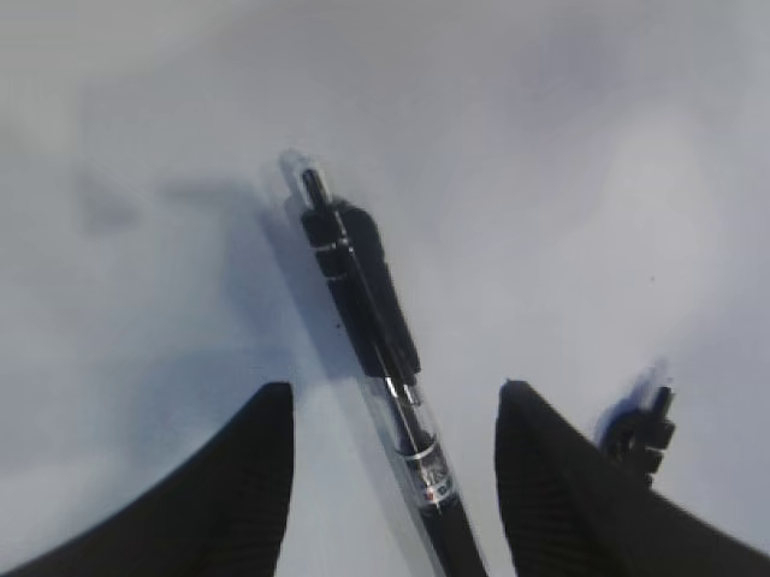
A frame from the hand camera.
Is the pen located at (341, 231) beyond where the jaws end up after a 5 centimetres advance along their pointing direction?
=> nope
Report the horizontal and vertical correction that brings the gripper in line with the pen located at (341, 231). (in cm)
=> left by 1 centimetre; up by 3 centimetres
